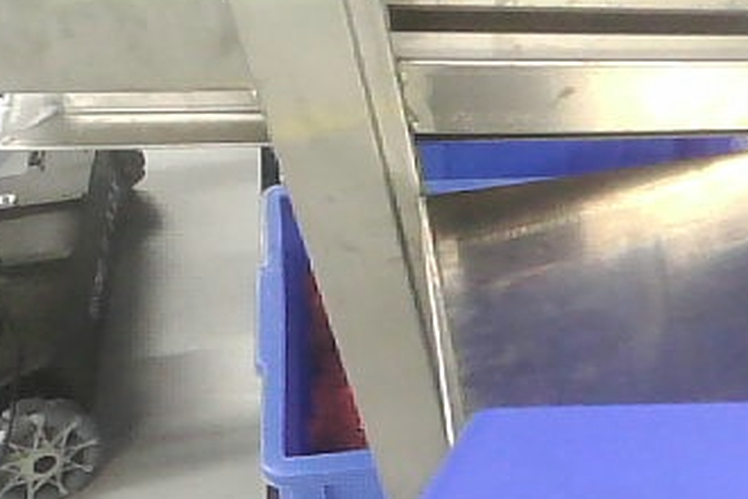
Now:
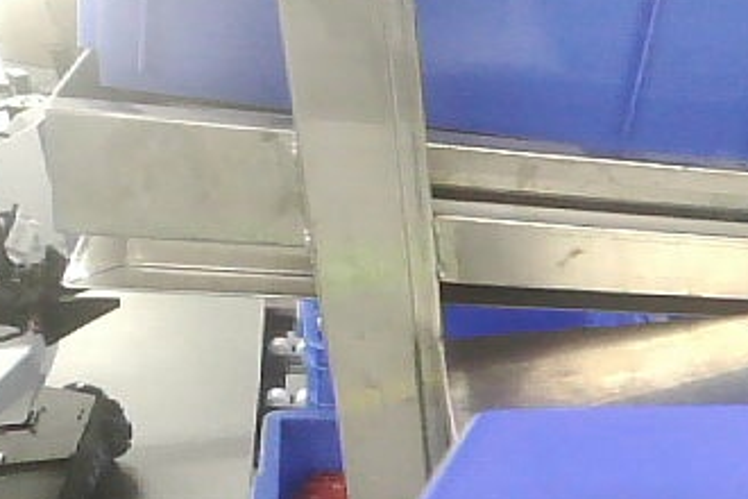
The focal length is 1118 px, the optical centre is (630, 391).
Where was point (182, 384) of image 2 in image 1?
hidden
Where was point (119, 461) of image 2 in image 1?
[136, 189]
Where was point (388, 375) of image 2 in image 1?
[366, 239]
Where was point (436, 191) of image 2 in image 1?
[398, 21]
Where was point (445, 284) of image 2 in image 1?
[419, 135]
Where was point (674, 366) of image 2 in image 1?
[681, 229]
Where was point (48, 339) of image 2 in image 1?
hidden
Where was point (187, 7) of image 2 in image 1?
out of view
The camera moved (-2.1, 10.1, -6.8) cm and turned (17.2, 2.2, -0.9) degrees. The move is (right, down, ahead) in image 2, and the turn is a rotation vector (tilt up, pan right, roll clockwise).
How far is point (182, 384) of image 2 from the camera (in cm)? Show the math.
Same point in image 1: hidden, so can't triangulate
Depth by eye ≈ 228.3 cm
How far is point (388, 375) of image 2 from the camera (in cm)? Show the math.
Same point in image 1: (366, 239)
Lens distortion: small
With the camera's turn undone = (366, 239) rotated by (-17.2, -2.2, 0.9) degrees = (319, 573)
Disparity in y = 573 − 375 = 198 px
Pixels from centre = 573 − 391 = 182 px
Depth = (focal length × move down − pixels from centre × move ahead) / disparity = (1118 × 10.1 − 182 × (-6.8)) / 198 = (11291.8 − (-1237.6)) / 198 = 12529.4 / 198 = 63.3 cm
